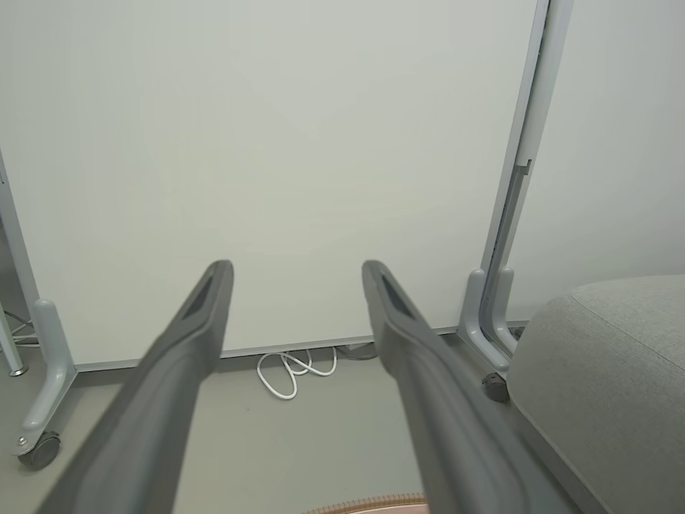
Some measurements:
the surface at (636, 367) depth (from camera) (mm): 461
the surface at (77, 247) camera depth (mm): 606
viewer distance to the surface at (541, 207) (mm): 845
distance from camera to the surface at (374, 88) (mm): 635
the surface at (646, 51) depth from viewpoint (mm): 742
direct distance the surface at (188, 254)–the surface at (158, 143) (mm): 216
